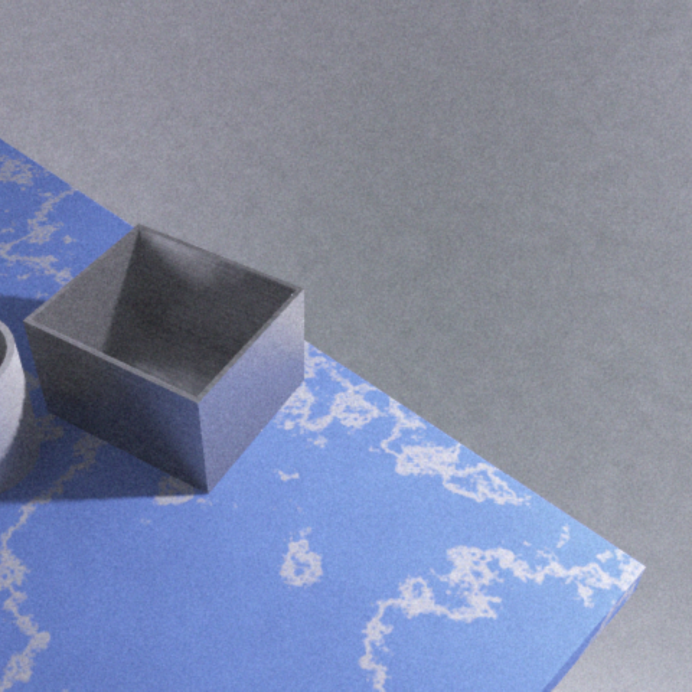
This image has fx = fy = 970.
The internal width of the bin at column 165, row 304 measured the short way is 11 centimetres.
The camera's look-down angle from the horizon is 44°.
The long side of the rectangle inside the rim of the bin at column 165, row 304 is 13 centimetres.
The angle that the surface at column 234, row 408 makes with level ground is 90°.
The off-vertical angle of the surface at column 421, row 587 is 90°.
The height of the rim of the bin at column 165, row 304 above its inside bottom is 8 centimetres.
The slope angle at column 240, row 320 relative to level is 90°.
